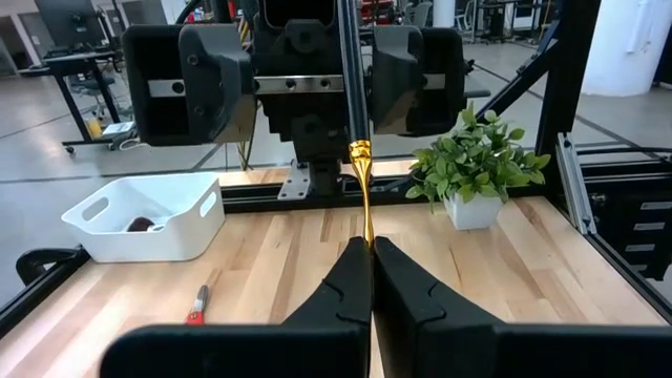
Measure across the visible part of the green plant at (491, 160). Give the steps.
Physical size ≈ 14.5 cm
Edge pixels: (424, 148), (540, 169)
Apparent size = √((540 - 424)² + (169 - 148)²) = 118 px
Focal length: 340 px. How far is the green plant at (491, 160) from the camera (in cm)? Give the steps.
Distance = focal length × physical size / apparent size = 340 × 14.5 / 118 = 41.8 cm
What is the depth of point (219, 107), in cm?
16.9
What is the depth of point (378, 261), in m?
0.087
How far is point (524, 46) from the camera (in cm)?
514.5
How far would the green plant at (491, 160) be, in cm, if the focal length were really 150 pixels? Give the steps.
Distance = focal length × physical size / apparent size = 150 × 14.5 / 118 = 18.4 cm
